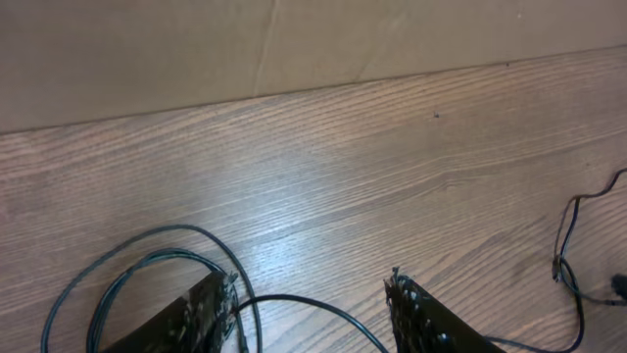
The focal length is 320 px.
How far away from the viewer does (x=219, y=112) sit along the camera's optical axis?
37.8 cm

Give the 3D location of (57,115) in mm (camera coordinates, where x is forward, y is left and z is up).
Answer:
(310, 253, 61)

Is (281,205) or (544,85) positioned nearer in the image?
(281,205)

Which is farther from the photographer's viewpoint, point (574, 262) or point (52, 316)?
point (574, 262)

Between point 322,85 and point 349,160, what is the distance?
10.6cm

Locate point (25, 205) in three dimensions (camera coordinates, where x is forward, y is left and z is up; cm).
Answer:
(30.0, 27.5, -2.7)

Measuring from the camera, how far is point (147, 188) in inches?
13.15

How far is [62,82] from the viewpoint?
27.1cm

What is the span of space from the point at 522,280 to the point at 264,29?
45.7 cm

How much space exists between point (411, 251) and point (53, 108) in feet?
1.363

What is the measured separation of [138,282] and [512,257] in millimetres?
468

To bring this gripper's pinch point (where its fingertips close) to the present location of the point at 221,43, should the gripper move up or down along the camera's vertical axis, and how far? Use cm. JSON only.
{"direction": "up", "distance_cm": 15.5}

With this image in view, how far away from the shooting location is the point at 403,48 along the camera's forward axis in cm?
39.6

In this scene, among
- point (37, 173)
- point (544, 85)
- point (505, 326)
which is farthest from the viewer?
point (544, 85)

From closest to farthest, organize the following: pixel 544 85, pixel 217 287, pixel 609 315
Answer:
pixel 217 287 → pixel 609 315 → pixel 544 85

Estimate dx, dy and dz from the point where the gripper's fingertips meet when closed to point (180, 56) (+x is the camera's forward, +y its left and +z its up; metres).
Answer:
(0.191, 0.120, 0.143)

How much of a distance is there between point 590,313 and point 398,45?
1.526 feet

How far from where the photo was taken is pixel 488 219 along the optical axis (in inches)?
17.56

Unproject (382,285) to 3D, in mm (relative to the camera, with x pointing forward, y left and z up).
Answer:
(378, -81, -129)

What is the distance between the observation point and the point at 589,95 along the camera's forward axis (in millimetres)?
587

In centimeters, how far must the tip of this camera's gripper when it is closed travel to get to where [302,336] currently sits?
27.8

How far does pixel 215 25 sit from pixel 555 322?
552 millimetres

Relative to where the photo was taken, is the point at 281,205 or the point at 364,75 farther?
the point at 364,75

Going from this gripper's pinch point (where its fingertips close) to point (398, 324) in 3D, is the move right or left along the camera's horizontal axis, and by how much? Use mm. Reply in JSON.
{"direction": "right", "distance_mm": 24}

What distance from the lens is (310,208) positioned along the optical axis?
378 millimetres

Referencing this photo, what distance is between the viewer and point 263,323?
1.083 ft

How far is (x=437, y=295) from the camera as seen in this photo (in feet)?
1.291
